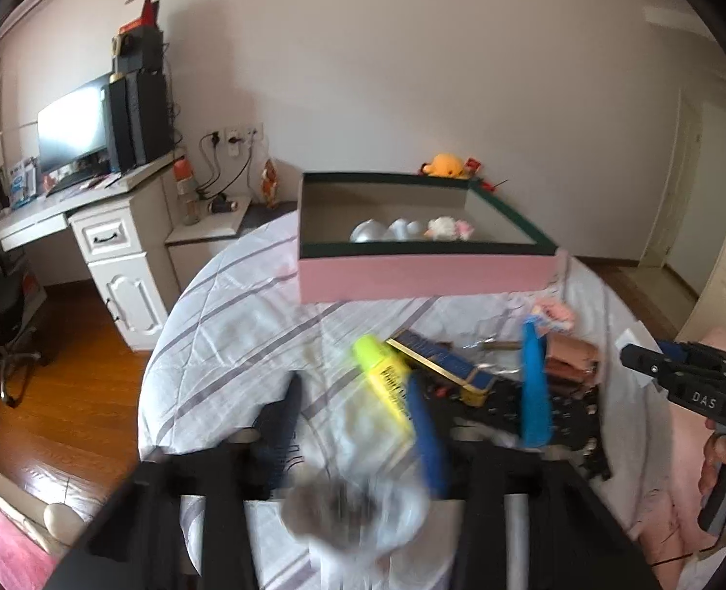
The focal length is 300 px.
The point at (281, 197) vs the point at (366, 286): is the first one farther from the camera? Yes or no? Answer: yes
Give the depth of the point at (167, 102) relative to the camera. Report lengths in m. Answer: 0.843m
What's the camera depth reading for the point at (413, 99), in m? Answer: 1.137m
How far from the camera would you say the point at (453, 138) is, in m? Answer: 1.278m
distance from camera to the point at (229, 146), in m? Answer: 1.099m
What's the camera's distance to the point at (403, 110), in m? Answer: 1.163m
